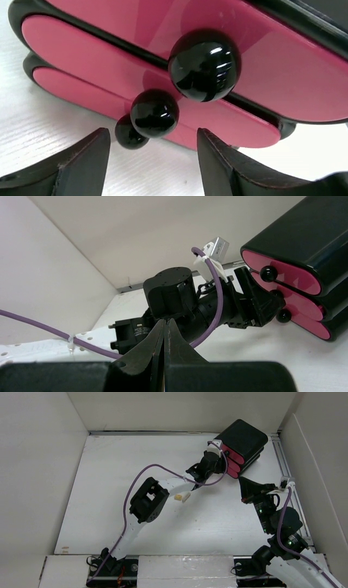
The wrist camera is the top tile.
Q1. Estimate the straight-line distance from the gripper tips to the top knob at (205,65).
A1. 70 mm

